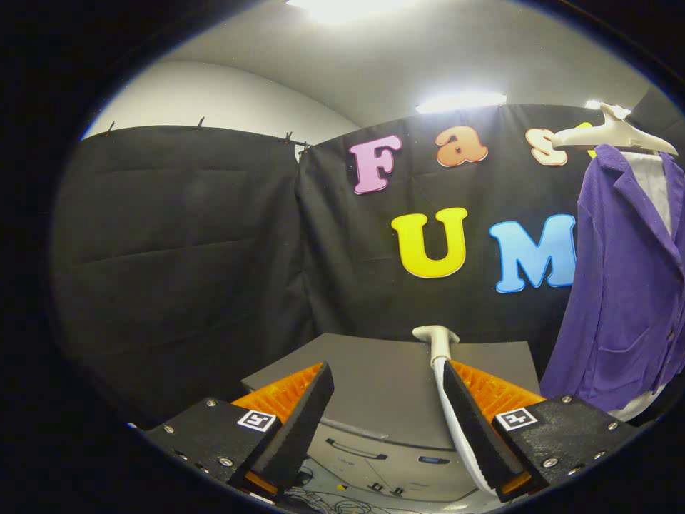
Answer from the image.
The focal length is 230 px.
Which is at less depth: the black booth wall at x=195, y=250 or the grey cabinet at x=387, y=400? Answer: The grey cabinet.
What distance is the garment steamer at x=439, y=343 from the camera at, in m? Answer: ~0.389 meters.
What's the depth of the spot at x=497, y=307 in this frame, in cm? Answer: ~73.3 centimeters.
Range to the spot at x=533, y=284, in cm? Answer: ~64.9 centimeters.
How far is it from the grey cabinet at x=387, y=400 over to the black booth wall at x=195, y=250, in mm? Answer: ~808 millimeters.
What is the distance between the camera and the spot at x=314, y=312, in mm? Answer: ~1077 millimeters.
